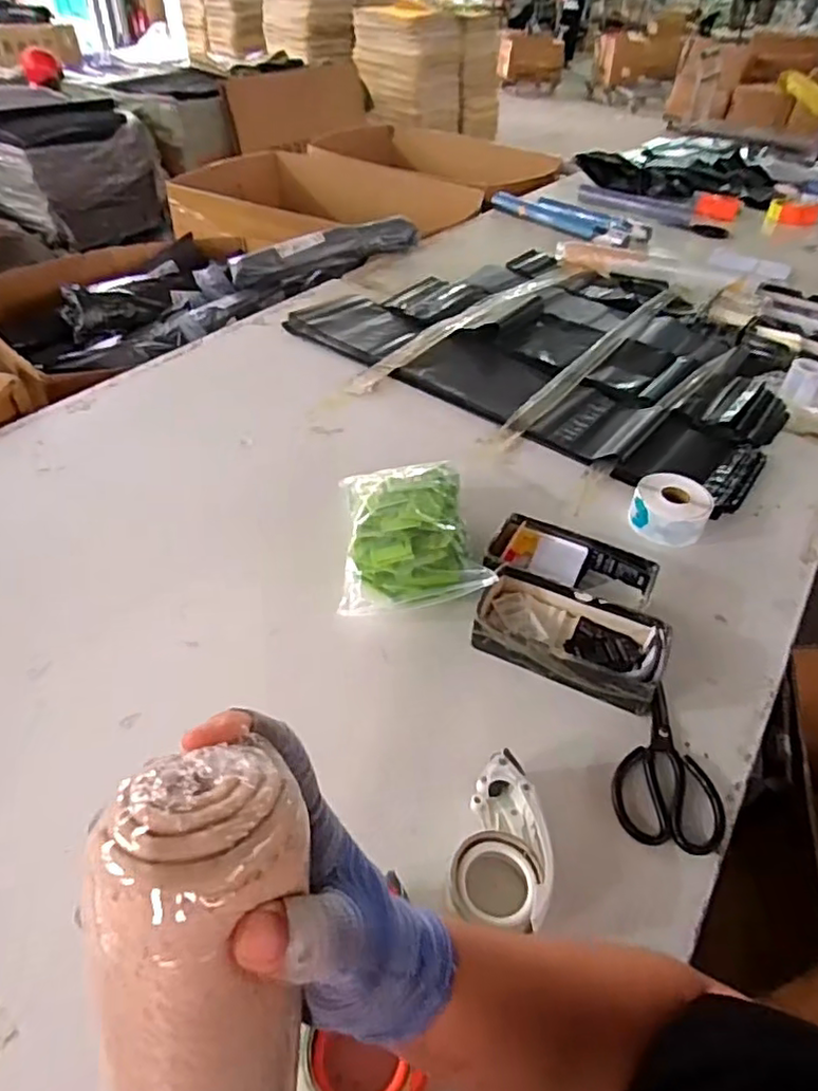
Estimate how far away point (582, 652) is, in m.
0.759
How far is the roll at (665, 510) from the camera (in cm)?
94.8
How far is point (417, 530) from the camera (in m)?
0.851
